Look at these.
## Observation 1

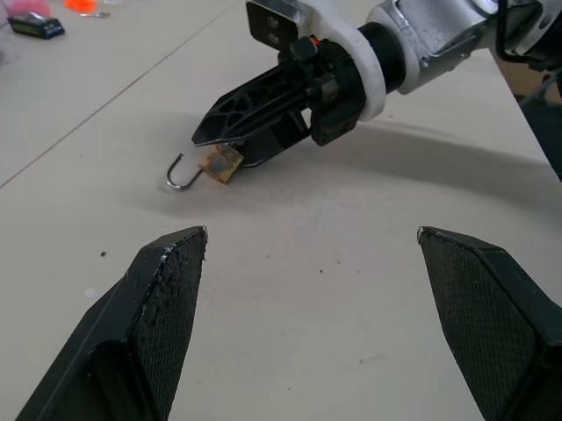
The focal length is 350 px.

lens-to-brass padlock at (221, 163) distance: 23.3 centimetres
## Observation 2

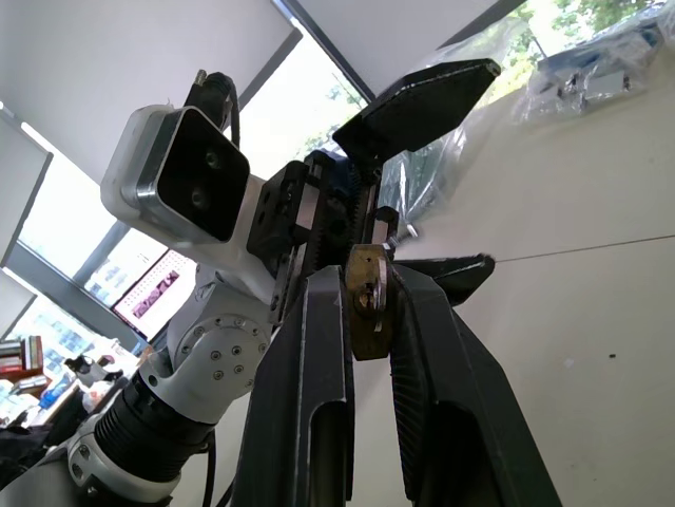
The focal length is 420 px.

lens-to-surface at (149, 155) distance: 13.9 centimetres
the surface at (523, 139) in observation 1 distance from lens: 31.9 centimetres
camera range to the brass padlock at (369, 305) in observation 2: 9.0 centimetres
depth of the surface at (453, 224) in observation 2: 48.7 centimetres
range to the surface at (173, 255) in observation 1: 7.6 centimetres
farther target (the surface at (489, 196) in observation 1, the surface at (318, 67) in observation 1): the surface at (489, 196) in observation 1
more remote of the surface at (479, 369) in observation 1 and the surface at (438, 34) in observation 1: the surface at (438, 34) in observation 1
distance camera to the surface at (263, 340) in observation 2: 22.8 centimetres
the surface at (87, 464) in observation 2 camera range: 21.8 centimetres
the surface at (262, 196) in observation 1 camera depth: 22.9 centimetres
